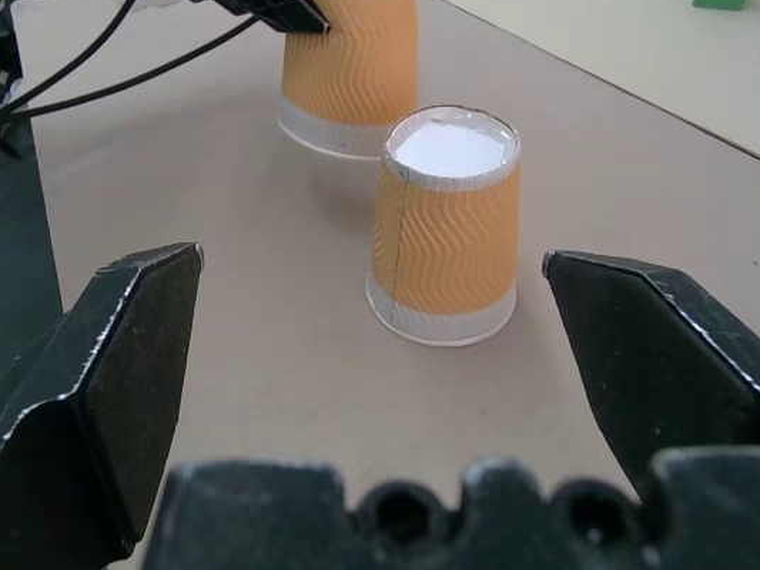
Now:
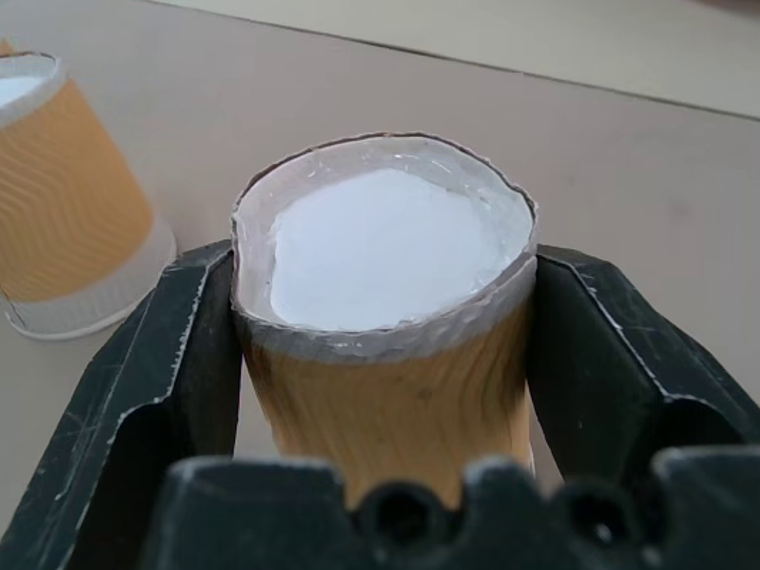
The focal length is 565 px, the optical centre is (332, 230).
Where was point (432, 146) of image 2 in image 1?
moved
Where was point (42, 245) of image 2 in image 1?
[451, 278]
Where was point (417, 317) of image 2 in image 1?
out of view
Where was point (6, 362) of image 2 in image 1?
[378, 354]
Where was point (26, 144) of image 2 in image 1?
[482, 202]
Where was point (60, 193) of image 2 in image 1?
[484, 243]
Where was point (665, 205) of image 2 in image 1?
out of view
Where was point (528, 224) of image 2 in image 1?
out of view
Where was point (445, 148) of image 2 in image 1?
moved
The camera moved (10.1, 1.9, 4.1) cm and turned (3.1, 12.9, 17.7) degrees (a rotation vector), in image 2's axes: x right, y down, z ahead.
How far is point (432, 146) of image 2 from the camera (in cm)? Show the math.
Match in image 1: it moved, so can't triangulate
Depth ≈ 10.9 cm
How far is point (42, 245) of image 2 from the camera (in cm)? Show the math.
Match in image 1: (451, 278)
Lens distortion: small
Without the rotation = (451, 278) rotated by (-3.1, -12.9, -17.7) degrees = (338, 289)
Disparity in x = 338 − 42 = 296 px
Pixels from centre = 338 − 332 = 6 px
Depth = (focal length × move right − pixels from centre × move ahead) / disparity = (565 × 10.1 − 6 × 4.1) / 296 = (5706.5 − 24.6) / 296 = 5681.9 / 296 = 19.2 cm
